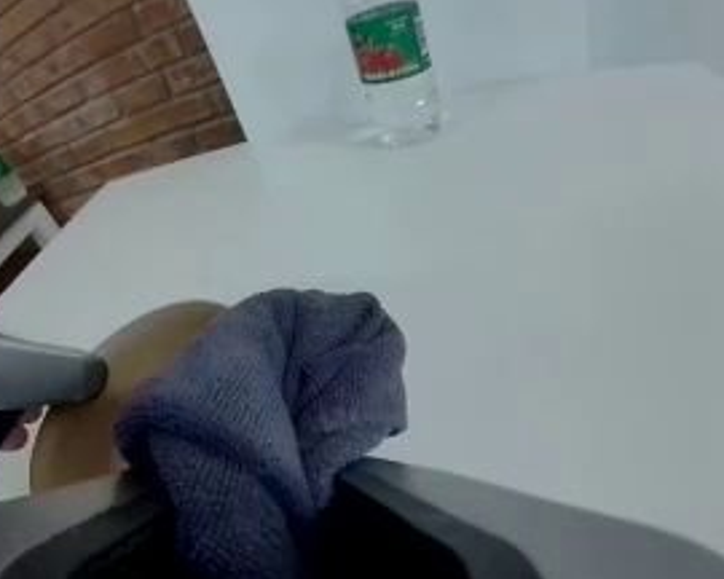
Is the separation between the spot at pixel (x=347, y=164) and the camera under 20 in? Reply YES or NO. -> YES
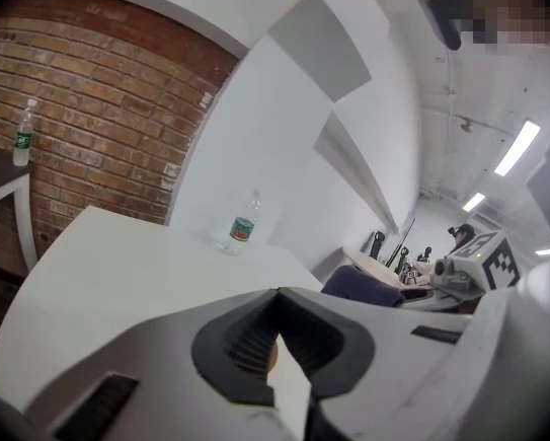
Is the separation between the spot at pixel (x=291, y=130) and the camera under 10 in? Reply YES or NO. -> NO
